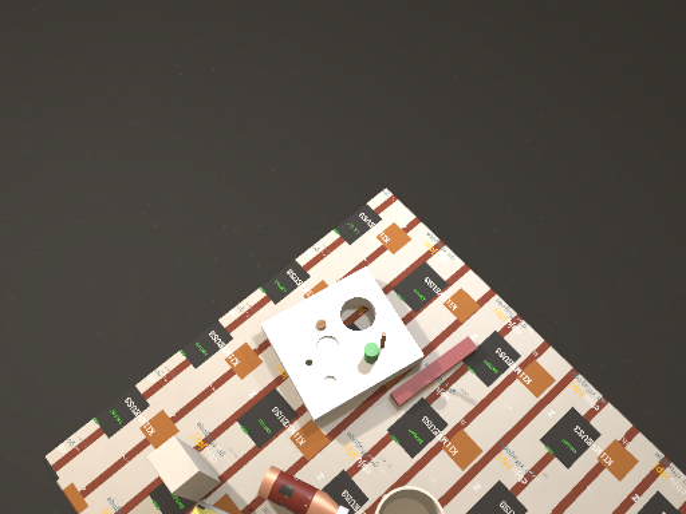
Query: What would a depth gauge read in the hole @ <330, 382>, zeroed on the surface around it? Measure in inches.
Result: 0.2
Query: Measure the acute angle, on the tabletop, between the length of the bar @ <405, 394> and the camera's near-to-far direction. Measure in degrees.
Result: 56
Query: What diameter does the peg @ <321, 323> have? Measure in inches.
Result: 0.6
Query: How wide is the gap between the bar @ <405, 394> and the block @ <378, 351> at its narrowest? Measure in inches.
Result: 0.4
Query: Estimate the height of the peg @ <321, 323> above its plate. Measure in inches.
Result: 0.3
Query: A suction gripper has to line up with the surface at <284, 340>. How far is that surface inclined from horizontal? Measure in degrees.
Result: 0
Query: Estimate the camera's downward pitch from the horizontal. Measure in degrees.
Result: 66
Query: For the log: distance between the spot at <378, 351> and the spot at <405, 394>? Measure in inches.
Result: 3.4
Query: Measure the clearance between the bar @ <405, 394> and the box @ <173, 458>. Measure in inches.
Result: 10.5
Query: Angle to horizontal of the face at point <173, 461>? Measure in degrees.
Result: 0
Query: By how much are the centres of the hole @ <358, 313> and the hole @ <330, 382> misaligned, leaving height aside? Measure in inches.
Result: 4.3
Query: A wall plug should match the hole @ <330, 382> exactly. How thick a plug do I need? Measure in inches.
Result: 0.7
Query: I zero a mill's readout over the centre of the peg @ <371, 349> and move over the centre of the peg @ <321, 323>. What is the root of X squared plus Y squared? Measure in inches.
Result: 3.4
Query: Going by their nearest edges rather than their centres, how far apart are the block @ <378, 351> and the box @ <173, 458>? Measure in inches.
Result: 6.0
